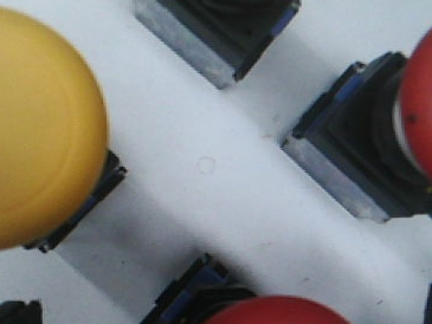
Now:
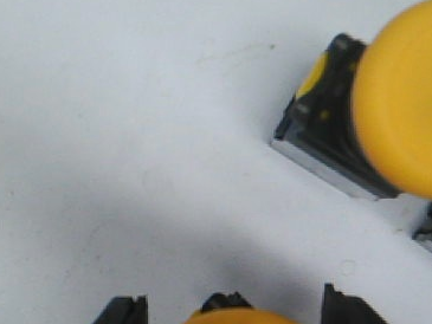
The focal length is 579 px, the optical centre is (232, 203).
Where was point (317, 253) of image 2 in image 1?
[174, 145]
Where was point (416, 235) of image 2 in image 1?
[284, 142]
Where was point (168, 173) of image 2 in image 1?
hidden
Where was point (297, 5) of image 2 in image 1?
out of view
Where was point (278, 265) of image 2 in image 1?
[128, 150]
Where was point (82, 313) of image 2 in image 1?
out of view
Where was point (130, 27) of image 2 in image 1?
out of view
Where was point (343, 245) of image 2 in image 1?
[205, 141]
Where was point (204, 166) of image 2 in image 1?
[59, 25]
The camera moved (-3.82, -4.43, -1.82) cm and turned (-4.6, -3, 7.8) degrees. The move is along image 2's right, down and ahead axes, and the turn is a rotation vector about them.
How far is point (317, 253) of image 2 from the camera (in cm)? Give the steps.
Match in image 1: (174, 145)
Lens distortion: small
Corrected for the turn = (174, 145) rotated by (4.6, 3, -7.8) degrees = (193, 104)
Disparity in y = 104 − 253 = -149 px
Pixels from centre = 104 − 203 = -99 px
Depth = (focal length × move down − pixels from centre × move ahead) / disparity = (579 × (-4.43) − (-99) × (-1.82)) / (-149) = (-2564.97 − 180.18) / (-149) = -2745.15 / (-149) = 18.4 cm
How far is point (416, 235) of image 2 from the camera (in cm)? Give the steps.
Match in image 1: (284, 142)
Lens distortion: small
Corrected for the turn = (284, 142) rotated by (4.6, 3, -7.8) degrees = (303, 85)
Disparity in y = 85 − 235 = -150 px
Pixels from centre = 85 − 203 = -118 px
Depth = (focal length × move down − pixels from centre × move ahead) / disparity = (579 × (-4.43) − (-118) × (-1.82)) / (-150) = (-2564.97 − 214.76) / (-150) = -2779.73 / (-150) = 18.5 cm
